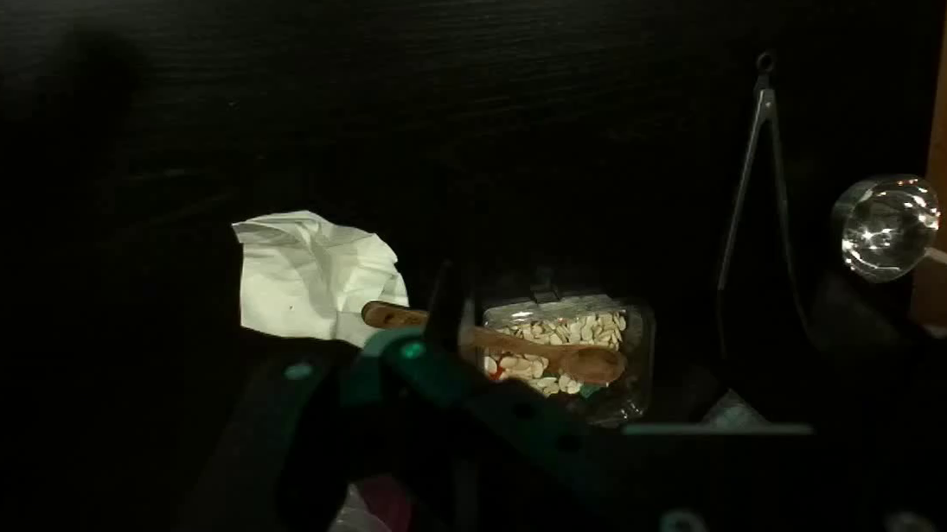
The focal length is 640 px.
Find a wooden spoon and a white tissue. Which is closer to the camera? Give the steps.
Wooden spoon: at (595, 364), depth ~ 65.0 cm
White tissue: at (318, 262), depth ~ 55.2 cm
Comparison: 55.2 < 65.0
Answer: white tissue
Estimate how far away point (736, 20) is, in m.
0.62
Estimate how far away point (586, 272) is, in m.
0.66
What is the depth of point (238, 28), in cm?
51.4
